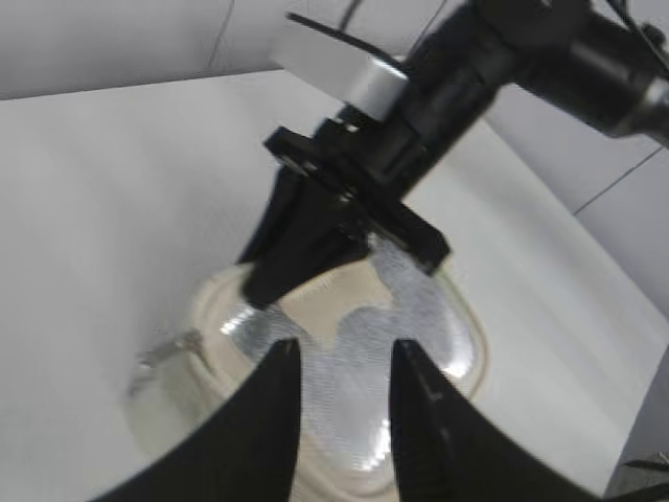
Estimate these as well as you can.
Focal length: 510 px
**Determine whether point (30, 305) or point (572, 168) is closer to the camera.
(A) point (30, 305) (B) point (572, 168)**
A

**Depth reading at point (593, 320)?
(A) 917 millimetres (B) 251 millimetres (C) 386 millimetres (D) 595 millimetres**
D

**Given point (117, 202) and point (562, 344), return the one farther from the camera.
(A) point (562, 344) (B) point (117, 202)**
A

